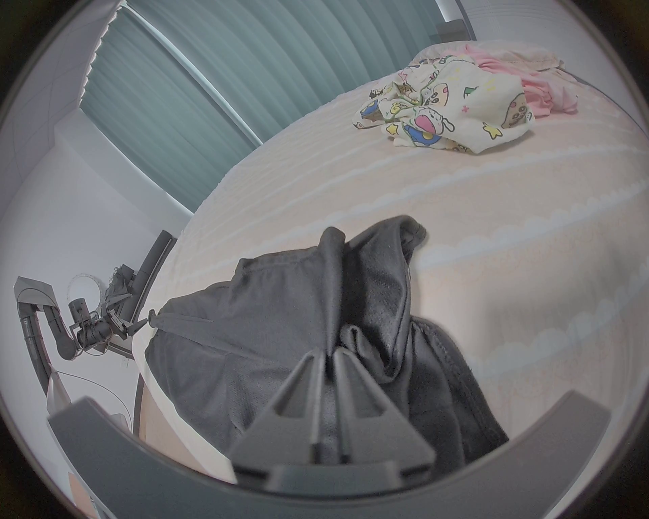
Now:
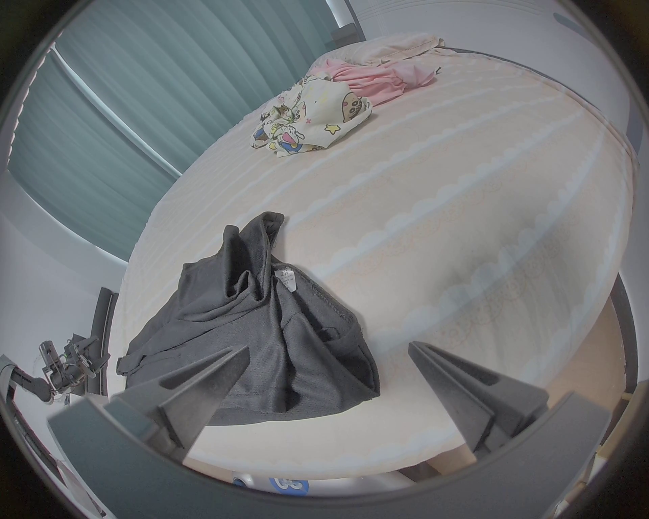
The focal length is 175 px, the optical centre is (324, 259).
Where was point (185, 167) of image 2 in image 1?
[268, 137]
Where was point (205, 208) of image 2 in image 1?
[284, 186]
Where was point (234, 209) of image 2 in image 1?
[328, 200]
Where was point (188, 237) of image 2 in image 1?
[258, 214]
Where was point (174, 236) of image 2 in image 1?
[243, 207]
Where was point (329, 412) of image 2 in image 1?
out of view
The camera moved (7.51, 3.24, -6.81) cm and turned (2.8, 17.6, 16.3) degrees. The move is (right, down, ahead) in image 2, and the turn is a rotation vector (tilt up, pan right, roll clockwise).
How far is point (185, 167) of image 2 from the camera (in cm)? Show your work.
Same point in image 1: (268, 137)
Lens distortion: too large to triangulate
Depth by eye ~ 119.2 cm
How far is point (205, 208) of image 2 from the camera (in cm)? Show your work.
Same point in image 1: (284, 186)
Lens distortion: too large to triangulate
Depth by eye ~ 36.2 cm
